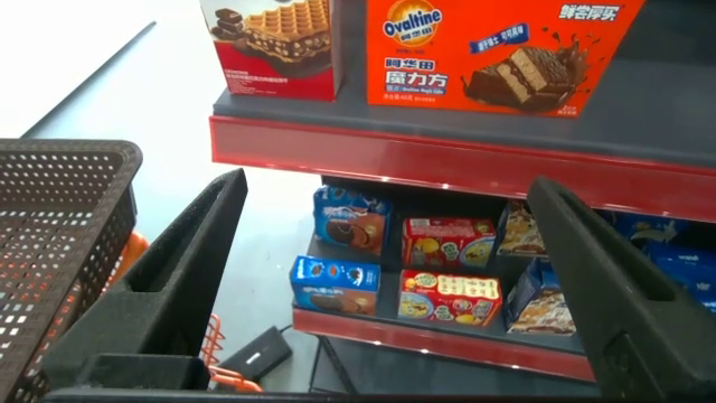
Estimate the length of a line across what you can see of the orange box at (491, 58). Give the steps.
Real size ≈ 17.2 cm
Opposite edges: (367, 58), (610, 58)
Size in the image = 610 - 367 = 243 px
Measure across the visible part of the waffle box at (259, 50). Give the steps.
Real size ≈ 10.1 cm
Opposite edges: (216, 50), (339, 50)
Size in the image = 339 - 216 = 123 px
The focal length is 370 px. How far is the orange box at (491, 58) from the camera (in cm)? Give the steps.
Distance from the camera = focal length · real size / size in the image = 370 · 17.2 / 243 = 26.2 cm
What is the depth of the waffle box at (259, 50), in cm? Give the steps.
Distance from the camera = focal length · real size / size in the image = 370 · 10.1 / 123 = 30.4 cm
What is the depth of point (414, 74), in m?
0.29
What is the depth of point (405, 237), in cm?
63.4
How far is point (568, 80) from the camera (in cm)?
27.0
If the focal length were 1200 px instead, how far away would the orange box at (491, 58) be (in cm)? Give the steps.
Distance from the camera = focal length · real size / size in the image = 1200 · 17.2 / 243 = 84.9 cm
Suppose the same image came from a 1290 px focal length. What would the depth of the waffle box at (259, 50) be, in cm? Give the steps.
Distance from the camera = focal length · real size / size in the image = 1290 · 10.1 / 123 = 105.9 cm
